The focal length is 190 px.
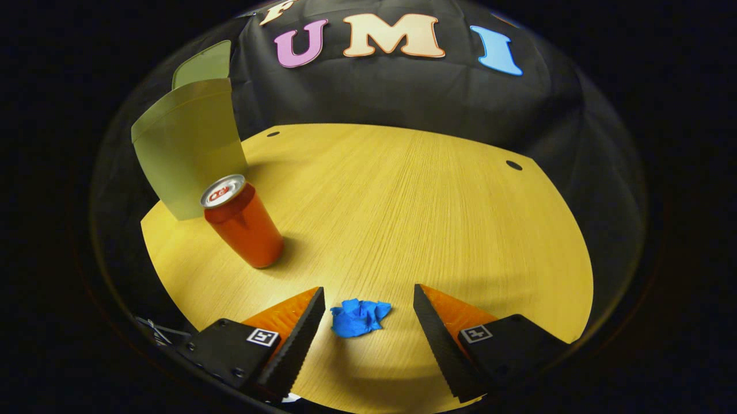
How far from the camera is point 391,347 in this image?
12.5 cm

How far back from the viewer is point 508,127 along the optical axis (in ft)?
1.340

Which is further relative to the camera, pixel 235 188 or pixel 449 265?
pixel 449 265

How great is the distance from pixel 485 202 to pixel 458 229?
0.316ft

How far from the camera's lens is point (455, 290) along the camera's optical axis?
0.159 m

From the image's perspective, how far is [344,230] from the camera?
0.224 m

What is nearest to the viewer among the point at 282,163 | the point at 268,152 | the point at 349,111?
the point at 282,163

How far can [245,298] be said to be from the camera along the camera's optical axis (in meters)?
0.157

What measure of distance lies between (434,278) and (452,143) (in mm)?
453

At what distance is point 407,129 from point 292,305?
0.607 meters

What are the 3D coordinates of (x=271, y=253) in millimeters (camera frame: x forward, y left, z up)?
(181, 96, -33)

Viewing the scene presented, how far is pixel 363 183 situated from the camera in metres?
0.294

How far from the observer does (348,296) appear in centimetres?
16.3

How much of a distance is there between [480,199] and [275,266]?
0.307 metres

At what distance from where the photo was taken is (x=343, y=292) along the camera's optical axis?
16.6cm

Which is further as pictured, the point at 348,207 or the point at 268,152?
the point at 268,152

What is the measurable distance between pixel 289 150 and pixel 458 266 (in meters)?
0.468

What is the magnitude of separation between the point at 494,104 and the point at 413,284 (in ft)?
2.139

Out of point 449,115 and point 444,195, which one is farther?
point 449,115

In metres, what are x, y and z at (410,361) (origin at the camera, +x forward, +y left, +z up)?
(0.113, -0.039, -0.127)

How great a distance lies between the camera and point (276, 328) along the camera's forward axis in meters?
0.081

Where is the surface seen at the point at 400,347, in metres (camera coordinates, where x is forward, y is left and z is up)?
(0.124, -0.031, -0.115)

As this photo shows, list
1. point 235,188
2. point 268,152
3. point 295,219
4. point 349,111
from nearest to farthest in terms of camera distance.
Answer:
point 235,188, point 295,219, point 268,152, point 349,111
